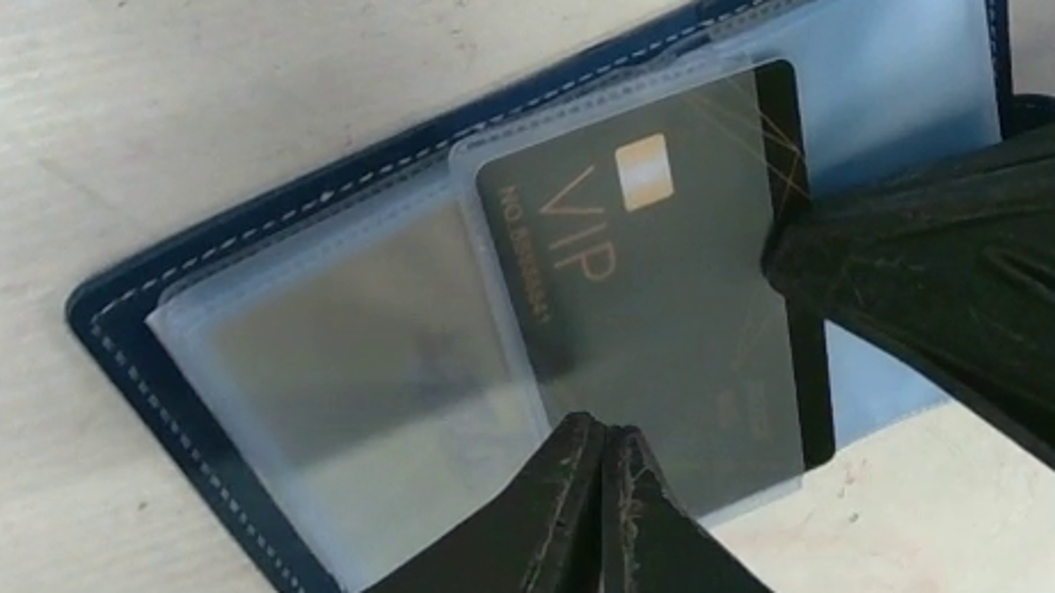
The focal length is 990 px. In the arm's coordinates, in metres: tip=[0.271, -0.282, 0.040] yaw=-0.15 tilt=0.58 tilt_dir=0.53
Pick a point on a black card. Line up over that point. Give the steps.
Black card: at (632, 207)
Where the gripper would land: (552, 372)
Offset right in the picture ≈ 0.015 m
Offset up in the picture ≈ 0.027 m
Picture right, in the arm's axes = (cos(yaw), sin(yaw)) = (cos(-0.15), sin(-0.15)) = (0.989, -0.149)
Picture up, in the arm's axes = (-sin(yaw), cos(yaw)) = (0.149, 0.989)
Move = offset right × picture right + offset up × picture up = 0.015 × (0.989, -0.149) + 0.027 × (0.149, 0.989) = (0.019, 0.024) m
New position = tip + move = (0.271, -0.282) + (0.019, 0.024) = (0.290, -0.258) m
Distance to move = √(0.019² + 0.024²) = 0.031 m
Lined up already (within 0.02 m)? 0.031 ≥ 0.02, so no
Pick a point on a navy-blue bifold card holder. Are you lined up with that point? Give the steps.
Navy-blue bifold card holder: at (490, 280)
Where the gripper would land: (552, 372)
Offset right in the picture ≈ -0.009 m
Offset up in the picture ≈ 0.019 m
Picture right, in the arm's axes = (cos(yaw), sin(yaw)) = (cos(-0.15), sin(-0.15)) = (0.989, -0.149)
Picture up, in the arm's axes = (-sin(yaw), cos(yaw)) = (0.149, 0.989)
Move = offset right × picture right + offset up × picture up = -0.009 × (0.989, -0.149) + 0.019 × (0.149, 0.989) = (-0.006, 0.020) m
New position = tip + move = (0.271, -0.282) + (-0.006, 0.020) = (0.265, -0.262) m
Distance to move = √((-0.006)² + 0.020²) = 0.021 m
Lined up (within 0.02 m)? 0.021 ≥ 0.02, so no
